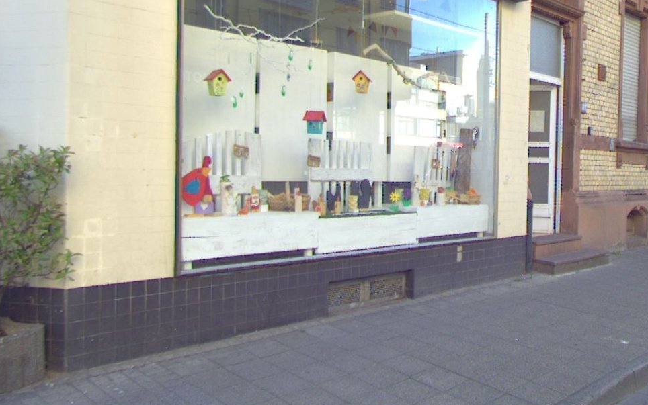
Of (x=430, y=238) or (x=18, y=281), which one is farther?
(x=430, y=238)

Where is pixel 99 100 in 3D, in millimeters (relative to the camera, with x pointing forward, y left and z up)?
(4475, 1420, 631)

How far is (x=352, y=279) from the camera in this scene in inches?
243

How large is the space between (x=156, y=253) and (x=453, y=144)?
428 centimetres

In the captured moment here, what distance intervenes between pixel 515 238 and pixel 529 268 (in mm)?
485

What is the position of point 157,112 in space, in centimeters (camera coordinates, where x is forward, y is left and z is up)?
(474, 112, 60)

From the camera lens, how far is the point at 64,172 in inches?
171

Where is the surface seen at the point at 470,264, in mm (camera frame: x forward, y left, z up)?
(7183, -1616, -651)

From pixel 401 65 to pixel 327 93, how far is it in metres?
1.19

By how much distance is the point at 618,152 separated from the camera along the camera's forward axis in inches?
400

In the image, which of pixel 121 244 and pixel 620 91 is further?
pixel 620 91

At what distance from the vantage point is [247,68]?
5891 millimetres

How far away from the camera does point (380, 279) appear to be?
6439 mm

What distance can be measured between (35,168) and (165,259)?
1.03m

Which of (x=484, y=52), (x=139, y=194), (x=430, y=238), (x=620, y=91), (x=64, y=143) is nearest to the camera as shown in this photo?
(x=64, y=143)

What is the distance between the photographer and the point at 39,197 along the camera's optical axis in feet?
14.4

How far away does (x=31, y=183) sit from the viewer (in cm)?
442

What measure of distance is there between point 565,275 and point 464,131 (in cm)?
213

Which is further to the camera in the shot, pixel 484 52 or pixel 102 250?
pixel 484 52

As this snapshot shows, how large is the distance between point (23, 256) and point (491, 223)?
5.04 meters

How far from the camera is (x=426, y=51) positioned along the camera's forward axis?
856cm

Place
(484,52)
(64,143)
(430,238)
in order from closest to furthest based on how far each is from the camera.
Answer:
(64,143) < (430,238) < (484,52)

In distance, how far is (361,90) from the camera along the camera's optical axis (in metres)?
6.65
